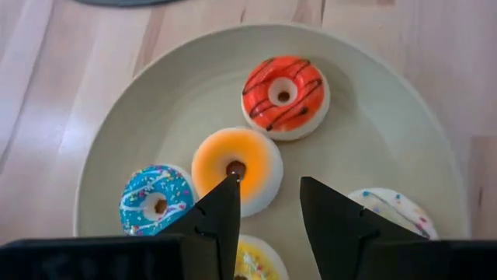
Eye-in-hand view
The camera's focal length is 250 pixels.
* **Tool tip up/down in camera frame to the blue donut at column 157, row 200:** down
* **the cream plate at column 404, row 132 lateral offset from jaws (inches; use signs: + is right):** 3.2
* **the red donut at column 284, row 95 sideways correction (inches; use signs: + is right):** 0.5
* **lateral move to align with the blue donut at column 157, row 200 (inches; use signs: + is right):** -2.8
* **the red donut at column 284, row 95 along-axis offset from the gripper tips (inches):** 2.9
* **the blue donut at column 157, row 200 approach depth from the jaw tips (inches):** 1.8
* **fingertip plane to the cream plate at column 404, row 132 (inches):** 1.8
